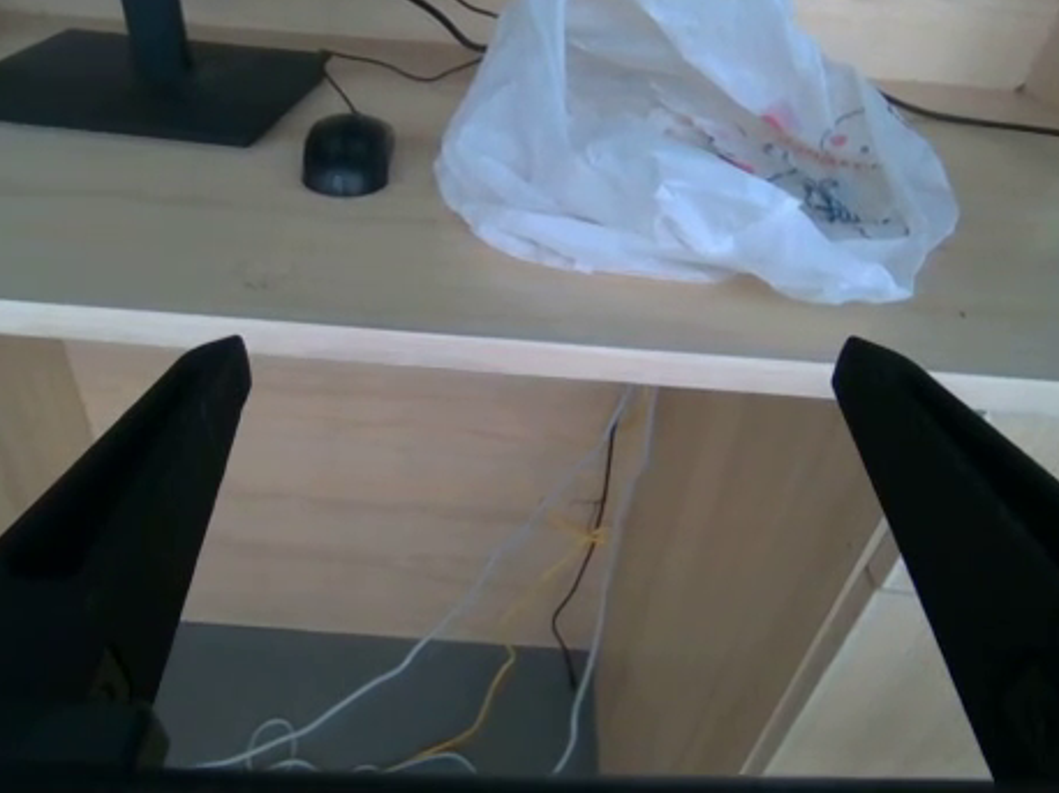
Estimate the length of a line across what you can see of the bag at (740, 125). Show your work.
True size ≈ 29.1 cm
Edges: (471, 91), (932, 150)
Size in pixels = sqrt((932 - 471)^2 + (150 - 91)^2) = 465 px
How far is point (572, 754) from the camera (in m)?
1.146
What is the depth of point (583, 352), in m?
0.334
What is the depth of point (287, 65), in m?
0.596
